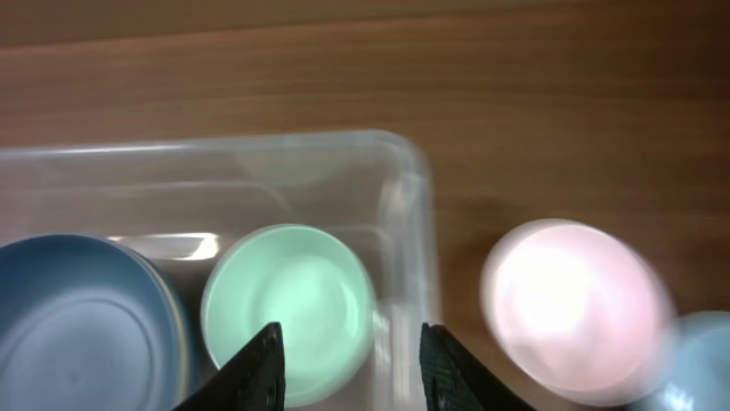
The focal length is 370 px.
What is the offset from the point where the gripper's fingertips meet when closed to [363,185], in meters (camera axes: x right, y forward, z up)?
(0.001, 0.162, 0.048)

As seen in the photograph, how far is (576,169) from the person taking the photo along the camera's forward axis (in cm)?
33.8

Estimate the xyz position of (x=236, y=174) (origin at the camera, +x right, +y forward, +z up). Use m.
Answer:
(-0.081, 0.239, 0.019)

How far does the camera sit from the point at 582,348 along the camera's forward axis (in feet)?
0.934

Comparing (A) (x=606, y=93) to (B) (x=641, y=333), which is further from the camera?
(A) (x=606, y=93)

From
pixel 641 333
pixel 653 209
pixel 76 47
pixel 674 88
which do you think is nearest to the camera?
pixel 641 333

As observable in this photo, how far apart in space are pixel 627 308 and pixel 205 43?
0.474 metres

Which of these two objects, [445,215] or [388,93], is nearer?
[445,215]

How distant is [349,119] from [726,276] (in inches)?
13.67

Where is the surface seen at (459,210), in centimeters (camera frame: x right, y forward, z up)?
(8.7, 33.0, -0.6)

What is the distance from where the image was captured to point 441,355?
0.075 meters

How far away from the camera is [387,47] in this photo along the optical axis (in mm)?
398

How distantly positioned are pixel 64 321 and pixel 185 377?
132 millimetres

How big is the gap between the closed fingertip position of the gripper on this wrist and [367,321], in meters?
0.166

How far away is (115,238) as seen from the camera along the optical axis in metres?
0.341

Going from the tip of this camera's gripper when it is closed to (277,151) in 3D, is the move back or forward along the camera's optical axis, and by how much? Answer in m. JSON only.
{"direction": "forward", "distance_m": 0.121}

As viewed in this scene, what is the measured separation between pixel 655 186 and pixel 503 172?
0.439 feet

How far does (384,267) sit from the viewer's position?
0.314 m

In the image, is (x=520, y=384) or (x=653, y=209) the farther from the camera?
(x=653, y=209)

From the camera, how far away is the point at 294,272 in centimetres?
28.4

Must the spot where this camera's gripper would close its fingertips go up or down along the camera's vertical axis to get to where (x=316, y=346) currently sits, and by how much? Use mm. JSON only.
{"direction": "down", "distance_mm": 68}

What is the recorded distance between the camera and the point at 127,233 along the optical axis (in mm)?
335

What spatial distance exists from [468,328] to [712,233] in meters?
0.226

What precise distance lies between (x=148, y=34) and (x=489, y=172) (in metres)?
0.406

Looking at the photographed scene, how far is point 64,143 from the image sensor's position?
37.4 centimetres

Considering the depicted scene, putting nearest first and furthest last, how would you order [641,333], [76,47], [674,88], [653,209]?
[641,333]
[653,209]
[674,88]
[76,47]

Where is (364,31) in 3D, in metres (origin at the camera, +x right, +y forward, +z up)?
(0.003, 0.407, 0.191)
